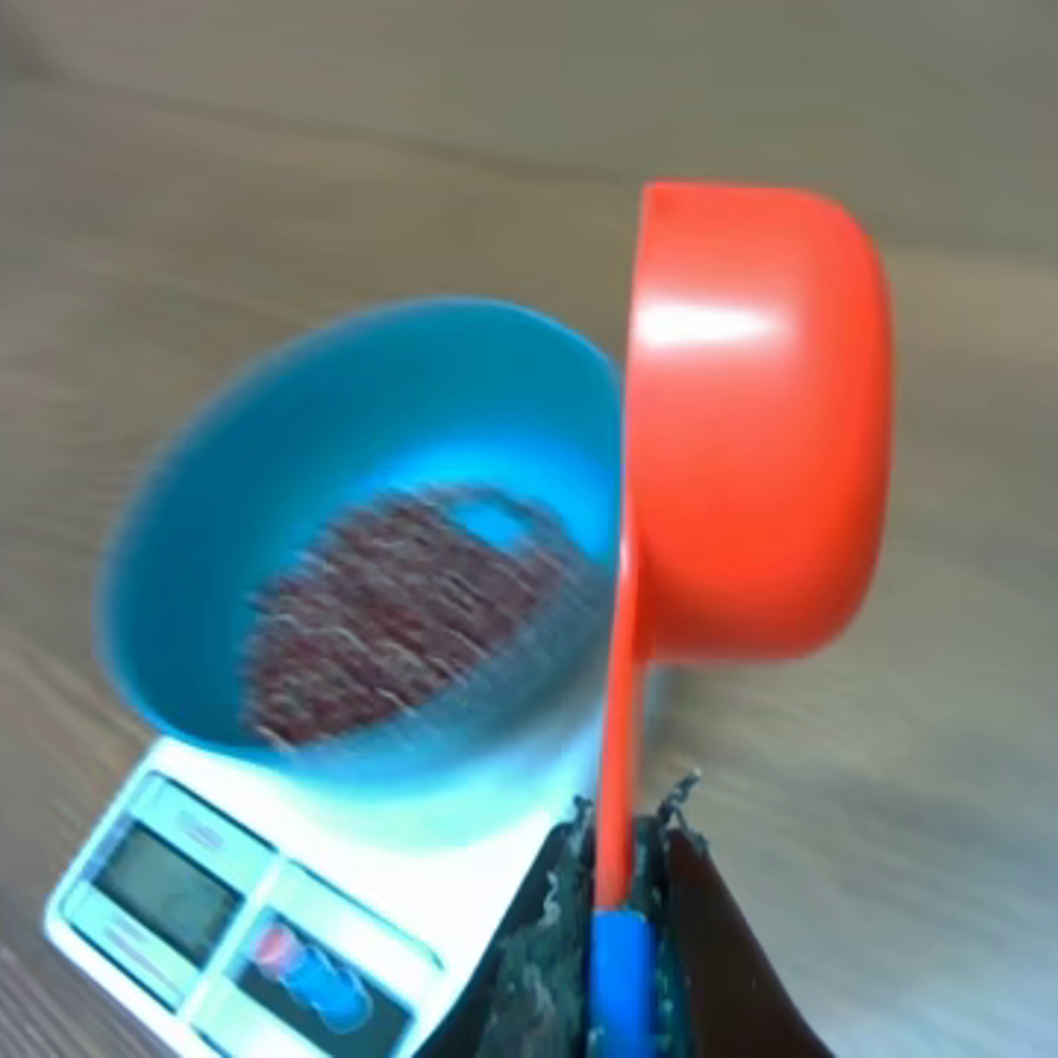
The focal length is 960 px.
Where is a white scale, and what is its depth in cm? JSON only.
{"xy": [280, 900], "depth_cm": 30.1}
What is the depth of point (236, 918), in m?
0.302
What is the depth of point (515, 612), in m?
0.314
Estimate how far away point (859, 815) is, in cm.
29.7
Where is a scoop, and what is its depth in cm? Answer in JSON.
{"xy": [756, 386], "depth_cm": 9.4}
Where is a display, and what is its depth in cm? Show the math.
Position in the image: (157, 883)
Opposite edges: (145, 925), (189, 863)
Size in the image = sqrt((189 - 145)^2 + (925 - 863)^2) = 76 px
Real size: about 2.3 cm
Distance from the camera = focal length * real size / size in the image = 960 * 2.3 / 76 = 29.1 cm
